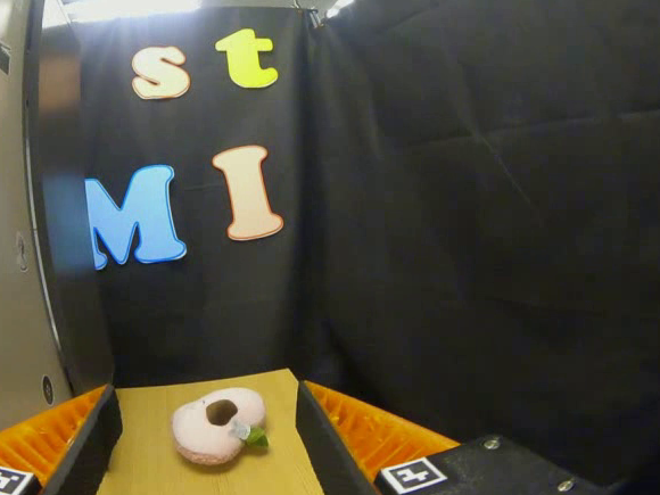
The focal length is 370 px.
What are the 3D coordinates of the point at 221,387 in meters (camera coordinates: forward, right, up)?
(0.787, -0.234, -0.383)

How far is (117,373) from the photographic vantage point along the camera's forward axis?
866 millimetres

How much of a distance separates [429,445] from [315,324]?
1000mm

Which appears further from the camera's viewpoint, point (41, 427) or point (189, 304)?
point (189, 304)

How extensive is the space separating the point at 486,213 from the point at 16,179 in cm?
80.0

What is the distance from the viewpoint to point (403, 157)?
0.859 meters

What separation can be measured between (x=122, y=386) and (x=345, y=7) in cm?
149.2

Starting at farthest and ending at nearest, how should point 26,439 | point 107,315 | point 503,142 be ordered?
point 107,315
point 503,142
point 26,439

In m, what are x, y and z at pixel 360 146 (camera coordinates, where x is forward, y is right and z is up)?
(0.953, 0.093, 0.301)

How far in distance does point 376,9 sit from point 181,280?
1.050 metres

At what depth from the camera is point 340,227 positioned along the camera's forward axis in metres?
1.008

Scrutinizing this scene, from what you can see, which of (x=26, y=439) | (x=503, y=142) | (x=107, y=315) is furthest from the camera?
(x=107, y=315)

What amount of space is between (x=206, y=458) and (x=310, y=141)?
97.7 cm

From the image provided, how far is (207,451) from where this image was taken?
50.2 centimetres

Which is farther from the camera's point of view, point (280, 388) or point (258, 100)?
point (258, 100)

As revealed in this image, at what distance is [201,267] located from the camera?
3.153 feet

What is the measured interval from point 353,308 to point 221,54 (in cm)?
98.5

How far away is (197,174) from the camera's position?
96.0 centimetres

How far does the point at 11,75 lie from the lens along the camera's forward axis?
0.833ft

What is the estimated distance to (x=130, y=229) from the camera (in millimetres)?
882

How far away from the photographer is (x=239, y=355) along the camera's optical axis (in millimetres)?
1003

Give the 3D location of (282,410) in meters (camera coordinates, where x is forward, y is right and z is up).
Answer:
(0.720, -0.075, -0.399)

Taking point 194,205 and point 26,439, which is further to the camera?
point 194,205
